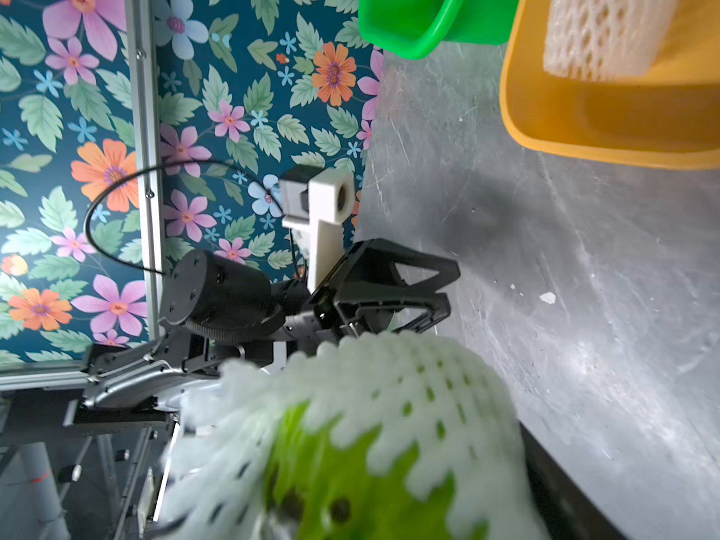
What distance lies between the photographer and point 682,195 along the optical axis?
0.154 metres

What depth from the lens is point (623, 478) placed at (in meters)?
0.179

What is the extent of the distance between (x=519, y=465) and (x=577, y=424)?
0.197 metres

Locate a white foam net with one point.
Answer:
[381, 374]

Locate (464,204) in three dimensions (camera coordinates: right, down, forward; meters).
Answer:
(0.118, -0.069, 0.329)

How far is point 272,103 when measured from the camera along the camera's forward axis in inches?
23.89

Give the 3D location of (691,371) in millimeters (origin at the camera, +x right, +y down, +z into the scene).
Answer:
(178, 51, 150)

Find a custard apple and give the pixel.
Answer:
(348, 481)

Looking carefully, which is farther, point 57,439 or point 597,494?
point 57,439

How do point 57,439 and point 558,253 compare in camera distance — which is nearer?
point 558,253

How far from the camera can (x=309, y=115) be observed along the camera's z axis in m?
0.634

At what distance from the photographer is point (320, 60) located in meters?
0.597

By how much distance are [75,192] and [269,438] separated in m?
0.721

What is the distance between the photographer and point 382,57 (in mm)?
620

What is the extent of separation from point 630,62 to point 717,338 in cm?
14.1

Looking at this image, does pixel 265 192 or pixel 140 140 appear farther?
pixel 265 192

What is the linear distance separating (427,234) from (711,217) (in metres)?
0.270

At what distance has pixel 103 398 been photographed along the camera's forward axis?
0.349m

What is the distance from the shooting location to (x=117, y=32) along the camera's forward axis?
0.499 m
